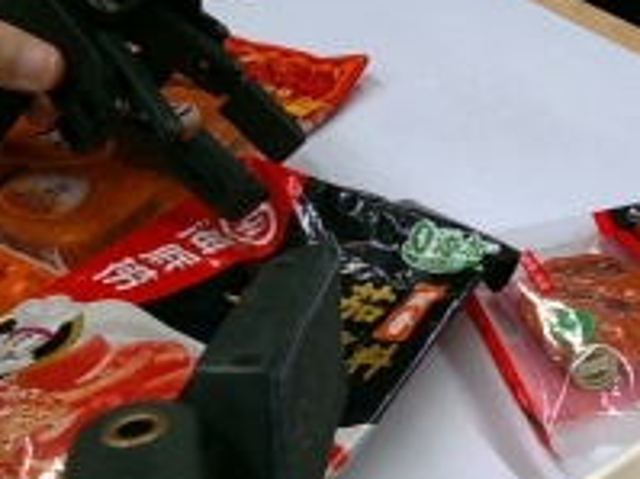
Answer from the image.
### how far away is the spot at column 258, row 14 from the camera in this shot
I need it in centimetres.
54.5

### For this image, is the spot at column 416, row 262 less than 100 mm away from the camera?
nope

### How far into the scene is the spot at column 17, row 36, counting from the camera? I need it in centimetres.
27.4

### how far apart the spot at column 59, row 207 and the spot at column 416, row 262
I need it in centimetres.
16.5

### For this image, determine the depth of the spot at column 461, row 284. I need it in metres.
0.262

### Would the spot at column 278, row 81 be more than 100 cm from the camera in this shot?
nope

